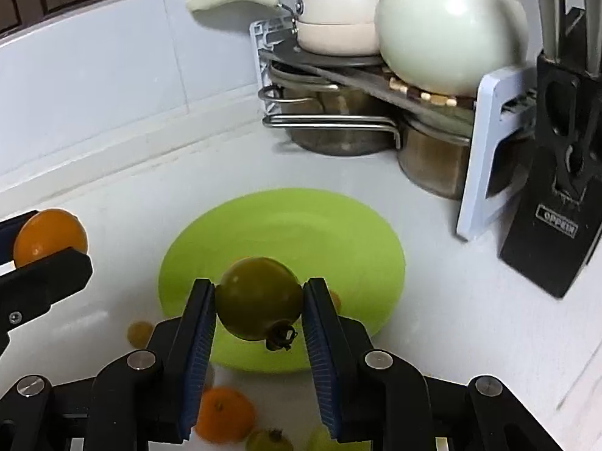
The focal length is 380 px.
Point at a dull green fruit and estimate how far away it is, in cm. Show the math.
Location: (258, 297)
Opposite edges: (216, 283), (299, 316)
Size in the image = sqrt((299 - 216)^2 + (316 - 283)^2) = 89 px
Real size: about 2.8 cm
Depth = focal length * real size / size in the image = 380 * 2.8 / 89 = 12.0 cm
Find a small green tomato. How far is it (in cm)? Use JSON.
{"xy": [269, 447], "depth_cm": 18.9}
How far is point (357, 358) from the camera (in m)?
0.080
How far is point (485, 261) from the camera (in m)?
0.308
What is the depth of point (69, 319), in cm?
32.1
